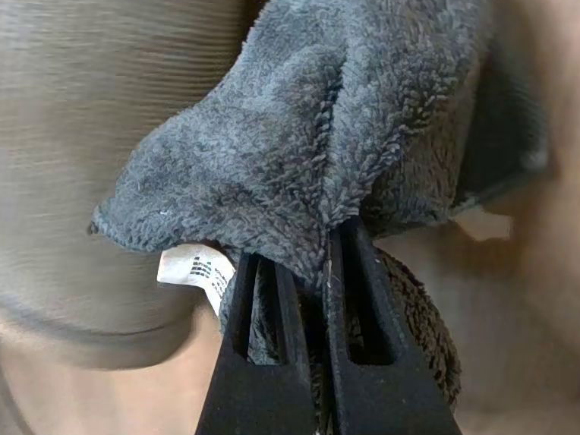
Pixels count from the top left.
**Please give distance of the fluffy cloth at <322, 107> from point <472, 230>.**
The Euclidean distance from the fluffy cloth at <322, 107> to point <472, 230> measures 3.6 inches.

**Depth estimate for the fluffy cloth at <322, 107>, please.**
The fluffy cloth at <322, 107> appears at a camera distance of 4.5 inches.

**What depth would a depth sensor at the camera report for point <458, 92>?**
The z-distance from the camera to point <458, 92> is 4.8 inches.

